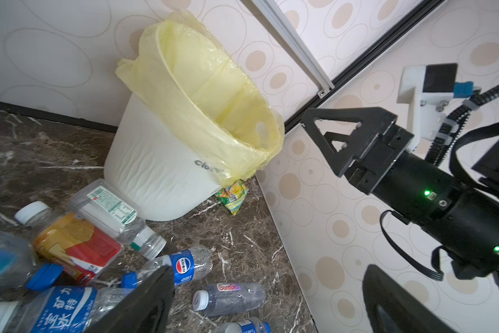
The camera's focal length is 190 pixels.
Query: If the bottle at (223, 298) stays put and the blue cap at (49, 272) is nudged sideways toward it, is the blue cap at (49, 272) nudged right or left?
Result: Right.
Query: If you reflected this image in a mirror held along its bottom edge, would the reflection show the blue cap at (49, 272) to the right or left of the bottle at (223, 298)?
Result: Left.
